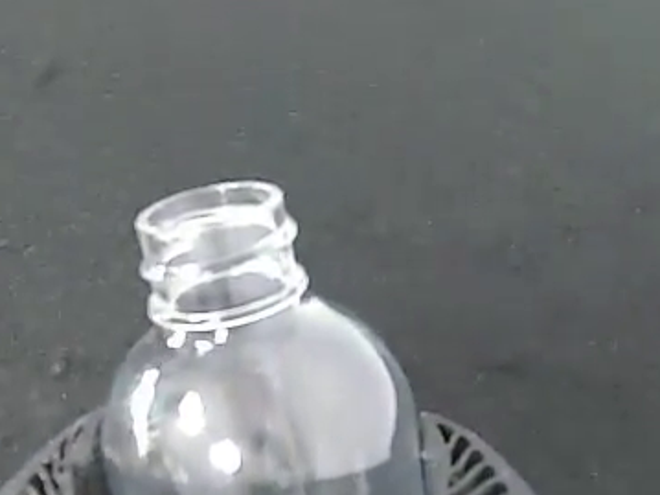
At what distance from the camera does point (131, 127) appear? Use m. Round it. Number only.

0.32

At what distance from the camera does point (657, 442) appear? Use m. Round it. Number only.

0.25

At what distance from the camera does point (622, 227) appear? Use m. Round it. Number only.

0.29

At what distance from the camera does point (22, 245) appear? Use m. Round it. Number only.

0.30

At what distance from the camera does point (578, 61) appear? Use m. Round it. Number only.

0.33

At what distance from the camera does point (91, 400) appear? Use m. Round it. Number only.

0.26

